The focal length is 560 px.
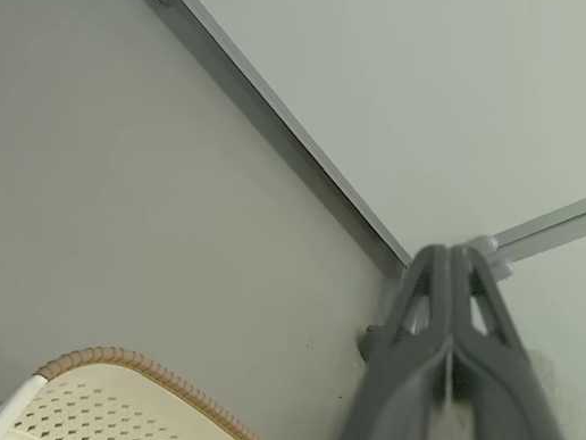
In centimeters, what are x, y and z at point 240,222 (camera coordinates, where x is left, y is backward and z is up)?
(6.9, -81.4, -0.4)

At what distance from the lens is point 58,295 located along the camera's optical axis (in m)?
0.59

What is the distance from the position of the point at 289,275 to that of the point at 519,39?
464 mm

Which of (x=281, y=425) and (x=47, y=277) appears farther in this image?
(x=281, y=425)

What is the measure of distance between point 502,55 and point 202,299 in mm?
502

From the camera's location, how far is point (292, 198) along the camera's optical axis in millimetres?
923

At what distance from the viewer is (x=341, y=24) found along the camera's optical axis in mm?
762

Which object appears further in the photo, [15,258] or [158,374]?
[15,258]

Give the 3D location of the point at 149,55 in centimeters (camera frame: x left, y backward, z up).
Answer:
(18.4, -81.0, 21.9)

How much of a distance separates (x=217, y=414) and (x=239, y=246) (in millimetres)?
348

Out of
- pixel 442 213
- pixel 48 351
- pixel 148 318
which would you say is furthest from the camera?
pixel 442 213

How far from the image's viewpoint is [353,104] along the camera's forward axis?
2.723ft

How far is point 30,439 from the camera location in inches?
19.87

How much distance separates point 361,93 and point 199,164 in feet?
0.81

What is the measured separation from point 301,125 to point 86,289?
400 mm

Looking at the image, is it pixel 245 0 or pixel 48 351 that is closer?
pixel 48 351

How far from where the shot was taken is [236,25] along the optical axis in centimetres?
80.6

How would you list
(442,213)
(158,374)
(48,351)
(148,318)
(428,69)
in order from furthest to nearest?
(442,213) → (428,69) → (148,318) → (48,351) → (158,374)

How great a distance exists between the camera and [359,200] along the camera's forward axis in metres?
0.94

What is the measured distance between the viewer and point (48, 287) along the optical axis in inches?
23.17

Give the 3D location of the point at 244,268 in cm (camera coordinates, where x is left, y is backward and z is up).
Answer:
(6.1, -78.7, -6.7)

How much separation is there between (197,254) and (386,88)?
34.5 centimetres

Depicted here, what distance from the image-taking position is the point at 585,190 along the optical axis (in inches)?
31.76
